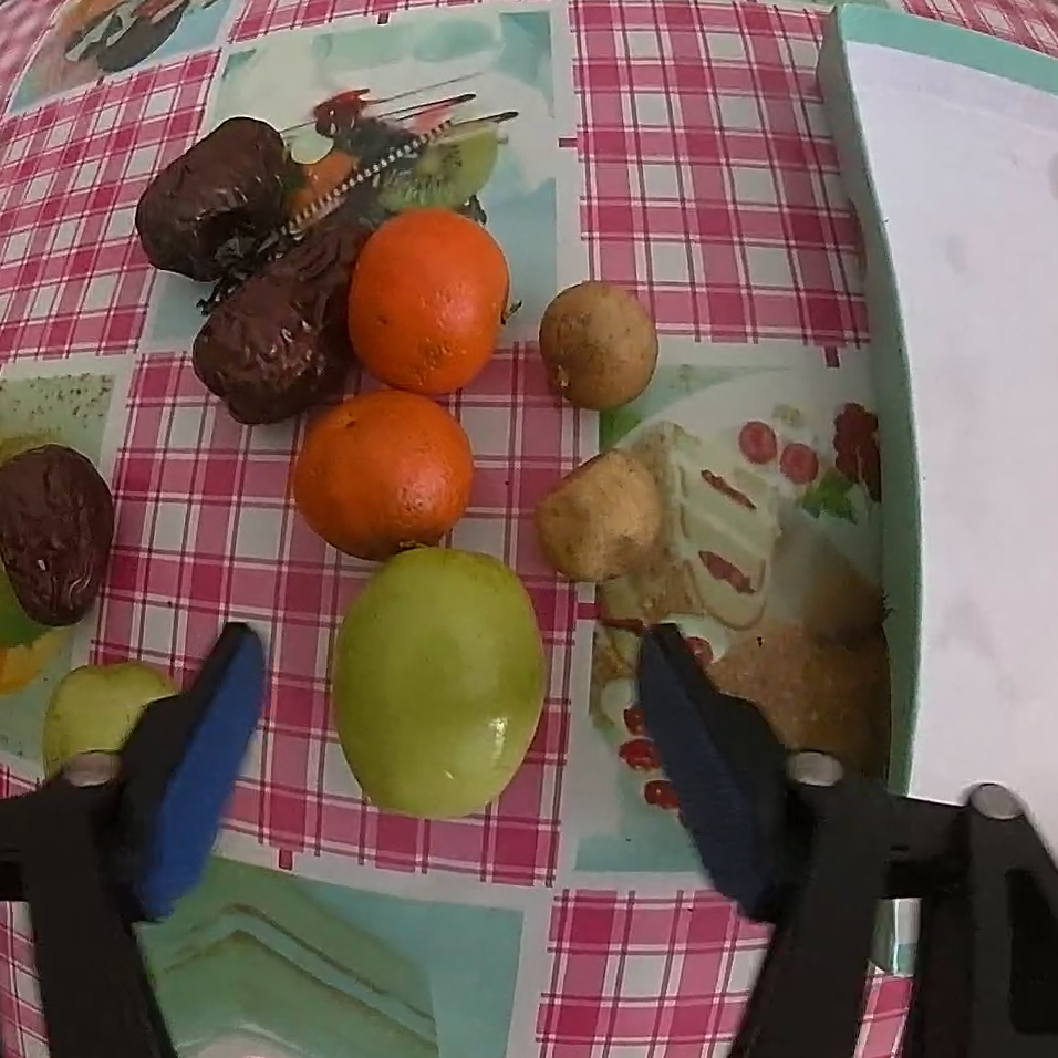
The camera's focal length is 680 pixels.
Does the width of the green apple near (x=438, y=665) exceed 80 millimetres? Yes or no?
No

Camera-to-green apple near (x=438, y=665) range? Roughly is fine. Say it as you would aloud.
One hundred five millimetres

